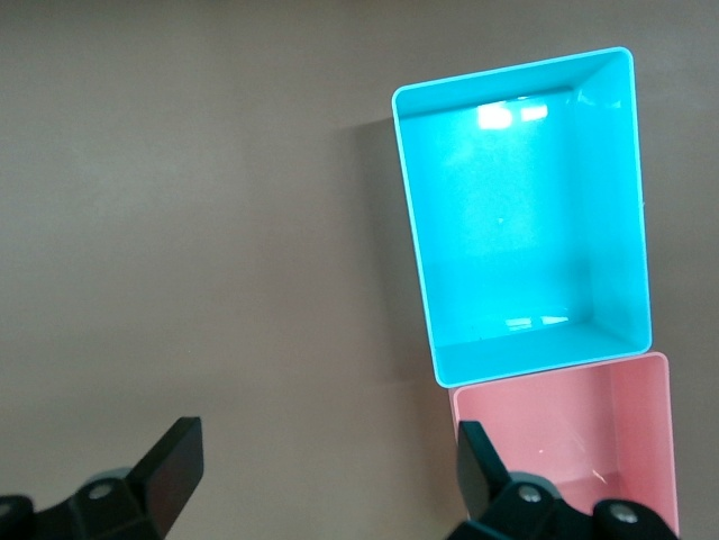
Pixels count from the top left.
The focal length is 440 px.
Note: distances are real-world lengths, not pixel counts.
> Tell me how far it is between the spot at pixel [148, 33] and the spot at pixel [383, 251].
Approximately 0.377 meters.
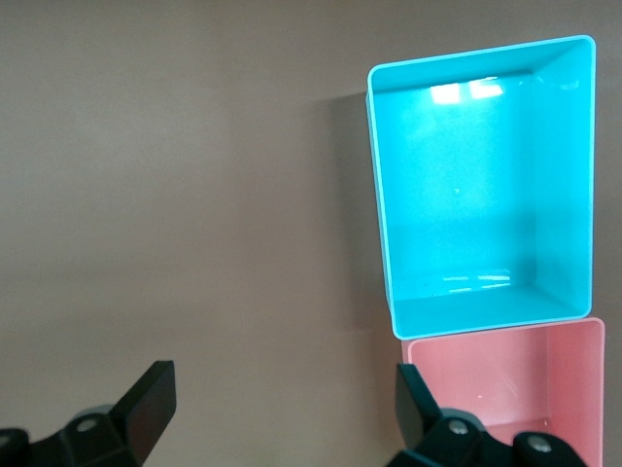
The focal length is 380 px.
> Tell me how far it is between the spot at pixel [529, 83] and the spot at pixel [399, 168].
Approximately 0.201 meters.
